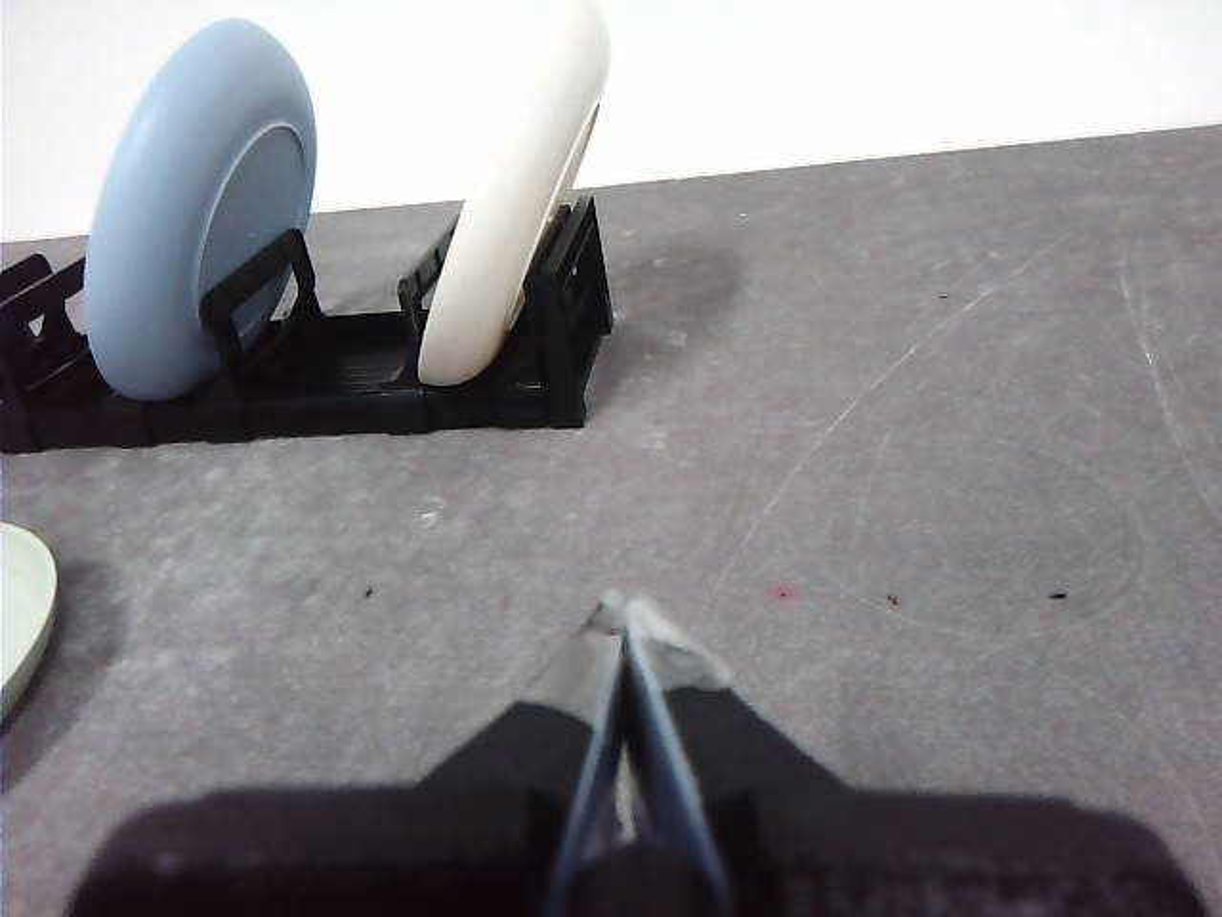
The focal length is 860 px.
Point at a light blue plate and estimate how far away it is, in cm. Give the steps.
Position in the image: (210, 176)
Opposite edges: (99, 369), (288, 54)
Size in the image = sqrt((288 - 99)**2 + (369 - 54)**2) = 367 px
True size ~ 17.6 cm
Depth = focal length * true size / size in the image = 860 * 17.6 / 367 = 41.2 cm
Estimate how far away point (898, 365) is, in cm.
42.5
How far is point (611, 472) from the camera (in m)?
0.382
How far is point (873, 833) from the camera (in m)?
0.055
